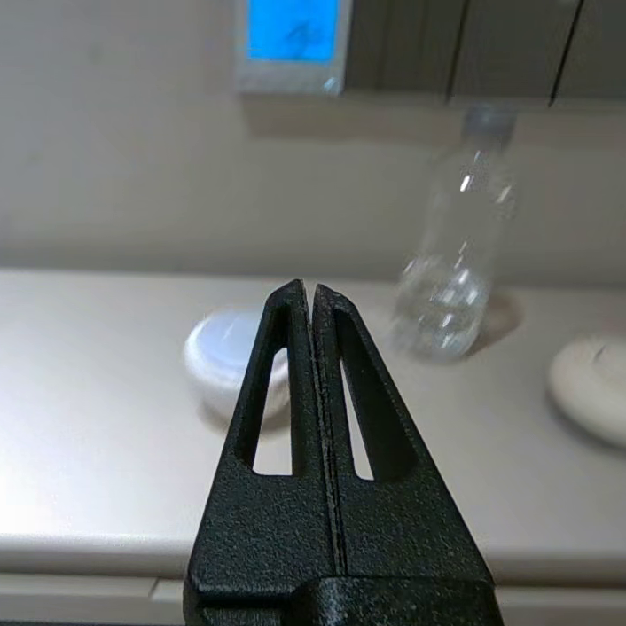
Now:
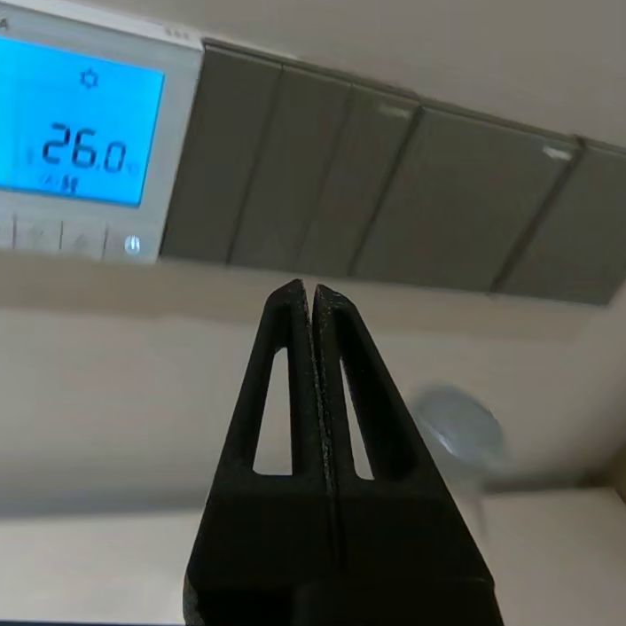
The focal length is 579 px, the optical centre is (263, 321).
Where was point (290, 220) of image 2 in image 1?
[410, 58]
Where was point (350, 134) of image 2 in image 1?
[435, 2]
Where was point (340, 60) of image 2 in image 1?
out of view
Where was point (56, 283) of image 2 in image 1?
[292, 119]
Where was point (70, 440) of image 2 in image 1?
[301, 232]
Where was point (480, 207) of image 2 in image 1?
[526, 34]
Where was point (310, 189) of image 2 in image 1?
[418, 38]
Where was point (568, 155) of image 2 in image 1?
out of view
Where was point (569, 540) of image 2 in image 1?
out of view
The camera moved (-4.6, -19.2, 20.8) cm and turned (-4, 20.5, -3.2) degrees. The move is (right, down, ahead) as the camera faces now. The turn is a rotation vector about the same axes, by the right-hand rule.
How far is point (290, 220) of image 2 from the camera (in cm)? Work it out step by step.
Match in image 1: (410, 58)
Lens distortion: small
Without the rotation = (410, 58) rotated by (4, -20.5, 3.2) degrees = (217, 19)
Parallax in y = 19 - 220 = -201 px
Pixels from centre = 19 - 321 = -302 px
Depth = (focal length * move down - pixels from centre * move ahead) / parallax = (579 * (-19.2) - (-302) * 20.8) / (-201) = (-11116.8 - (-6281.6)) / (-201) = -4835.2 / (-201) = 24.1 cm
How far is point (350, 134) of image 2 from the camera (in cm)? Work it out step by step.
Match in image 1: (435, 2)
Lens distortion: small
Without the rotation = (435, 2) rotated by (4, -20.5, 3.2) degrees = (244, -32)
Parallax in y = -32 - 134 = -166 px
Pixels from centre = -32 - 321 = -353 px
Depth = (focal length * move down - pixels from centre * move ahead) / parallax = (579 * (-19.2) - (-353) * 20.8) / (-166) = (-11116.8 - (-7342.4)) / (-166) = -3774.4 / (-166) = 22.7 cm
